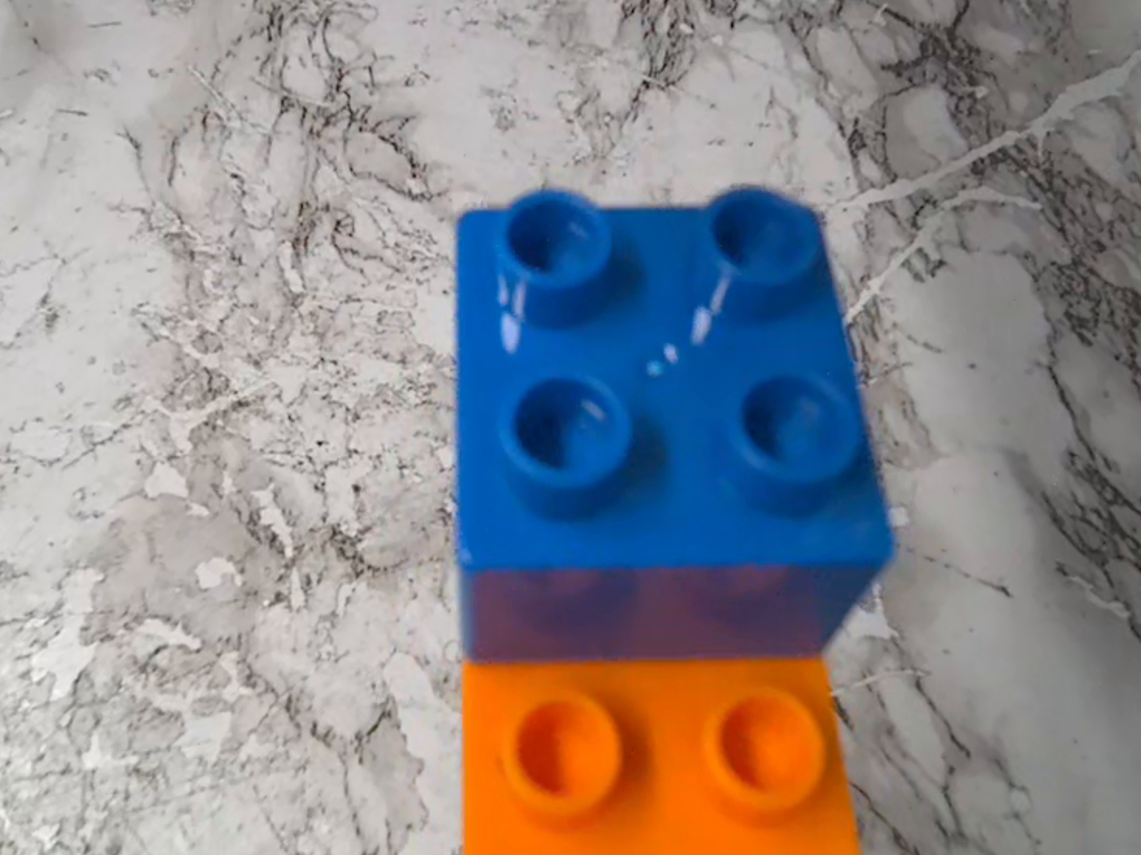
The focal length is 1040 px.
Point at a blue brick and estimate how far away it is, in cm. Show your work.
Location: (666, 472)
Opposite edges: (457, 427), (864, 421)
Apparent size = √((864 − 457)² + (427 − 421)²) = 407 px
Actual size ≈ 2.7 cm
Distance from the camera = focal length × actual size / apparent size = 1040 × 2.7 / 407 = 6.9 cm
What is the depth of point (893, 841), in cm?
20.5
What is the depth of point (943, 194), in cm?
29.0
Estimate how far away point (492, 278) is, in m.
0.077
